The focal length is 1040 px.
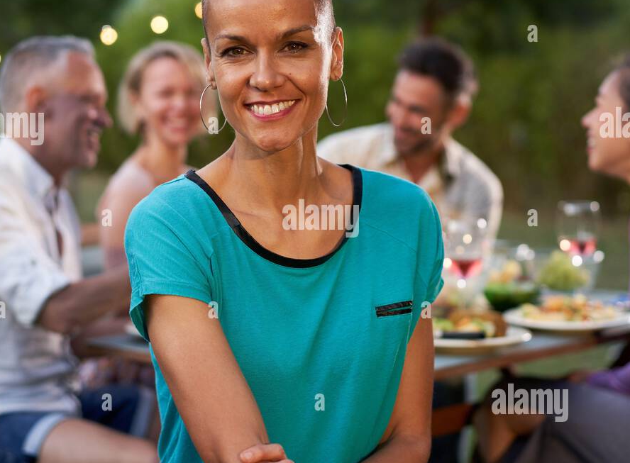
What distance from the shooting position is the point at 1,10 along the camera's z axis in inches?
393

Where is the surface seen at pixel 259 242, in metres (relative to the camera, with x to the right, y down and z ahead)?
(-0.10, 0.02, 1.91)

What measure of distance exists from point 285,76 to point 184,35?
584 inches

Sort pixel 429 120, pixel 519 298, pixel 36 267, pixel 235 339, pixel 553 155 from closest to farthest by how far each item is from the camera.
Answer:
pixel 235 339
pixel 36 267
pixel 519 298
pixel 429 120
pixel 553 155

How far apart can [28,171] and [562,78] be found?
32.0ft

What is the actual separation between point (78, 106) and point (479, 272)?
151 centimetres

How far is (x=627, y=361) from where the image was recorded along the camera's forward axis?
3.91m

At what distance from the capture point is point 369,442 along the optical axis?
200 centimetres

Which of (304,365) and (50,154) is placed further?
(50,154)

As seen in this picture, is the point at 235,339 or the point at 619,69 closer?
the point at 235,339

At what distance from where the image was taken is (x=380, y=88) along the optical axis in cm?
1361

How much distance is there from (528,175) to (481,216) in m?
8.04

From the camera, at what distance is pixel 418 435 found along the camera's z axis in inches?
79.9

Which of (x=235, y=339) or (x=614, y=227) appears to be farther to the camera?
(x=614, y=227)

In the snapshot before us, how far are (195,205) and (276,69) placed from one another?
0.29m

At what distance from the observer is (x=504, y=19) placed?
420 inches

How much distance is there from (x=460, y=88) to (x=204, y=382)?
338cm

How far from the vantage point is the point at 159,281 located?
179cm

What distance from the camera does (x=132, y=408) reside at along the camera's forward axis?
3.66 metres

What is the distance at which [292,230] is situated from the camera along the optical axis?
6.44 feet

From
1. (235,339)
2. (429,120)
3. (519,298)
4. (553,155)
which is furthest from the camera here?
(553,155)

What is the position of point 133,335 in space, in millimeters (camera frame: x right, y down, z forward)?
(-589, 338, 3353)

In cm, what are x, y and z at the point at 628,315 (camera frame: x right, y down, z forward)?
(109, 29, 360)
